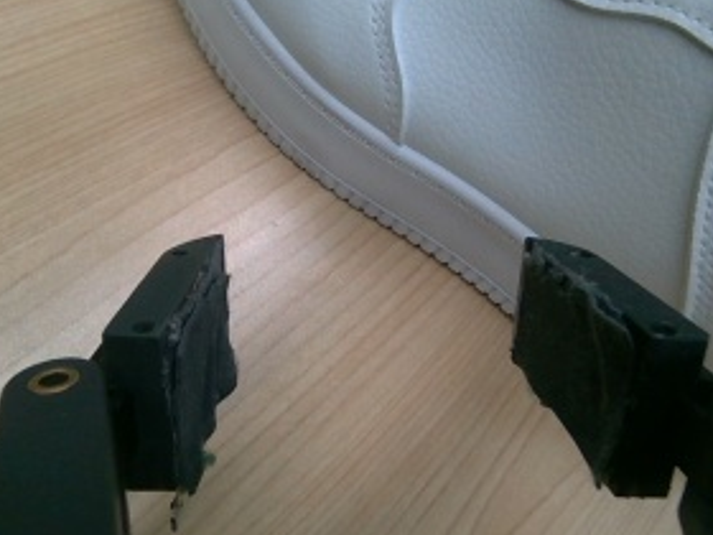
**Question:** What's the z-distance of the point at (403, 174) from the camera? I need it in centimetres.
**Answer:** 15.0 centimetres

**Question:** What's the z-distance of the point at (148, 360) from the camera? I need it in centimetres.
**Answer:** 6.9 centimetres

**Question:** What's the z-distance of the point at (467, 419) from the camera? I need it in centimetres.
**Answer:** 15.5 centimetres

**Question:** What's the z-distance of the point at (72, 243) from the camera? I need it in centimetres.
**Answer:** 13.8 centimetres

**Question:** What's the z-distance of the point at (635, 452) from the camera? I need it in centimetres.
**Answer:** 7.7 centimetres

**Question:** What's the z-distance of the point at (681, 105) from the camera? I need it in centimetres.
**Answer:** 11.2 centimetres

